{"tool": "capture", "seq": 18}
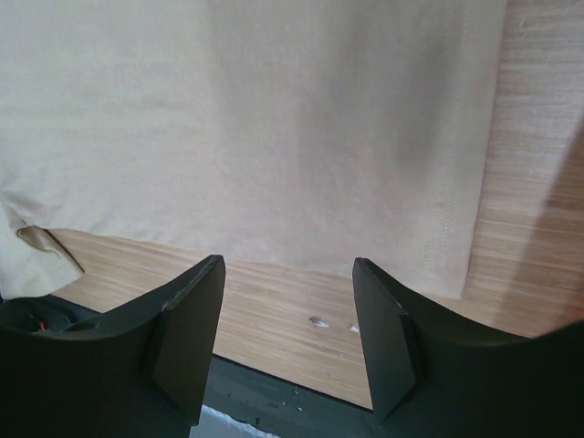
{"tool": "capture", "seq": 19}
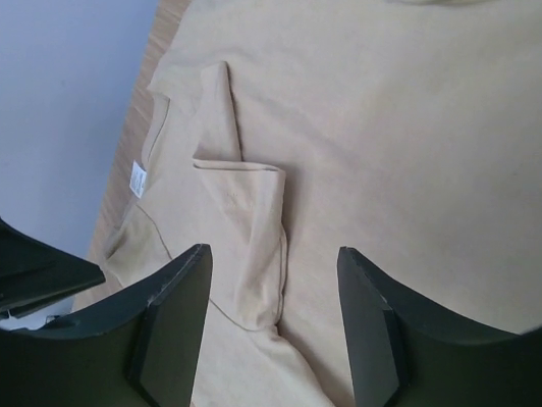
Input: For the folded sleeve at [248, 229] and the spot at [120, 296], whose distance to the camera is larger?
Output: folded sleeve at [248, 229]
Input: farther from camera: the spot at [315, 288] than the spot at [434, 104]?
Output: Yes
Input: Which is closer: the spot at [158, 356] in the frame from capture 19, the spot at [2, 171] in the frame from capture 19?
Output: spot at [158, 356] in the frame from capture 19
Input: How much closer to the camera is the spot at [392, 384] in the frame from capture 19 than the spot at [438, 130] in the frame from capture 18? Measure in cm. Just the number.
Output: 8.8
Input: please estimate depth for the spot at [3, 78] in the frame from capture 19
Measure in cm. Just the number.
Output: 44.6
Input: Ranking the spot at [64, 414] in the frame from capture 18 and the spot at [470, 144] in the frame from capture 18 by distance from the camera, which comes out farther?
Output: spot at [470, 144] in the frame from capture 18
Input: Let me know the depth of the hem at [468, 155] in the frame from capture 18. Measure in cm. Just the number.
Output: 16.9
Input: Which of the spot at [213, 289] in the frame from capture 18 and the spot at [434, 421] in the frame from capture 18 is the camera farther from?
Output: spot at [213, 289] in the frame from capture 18
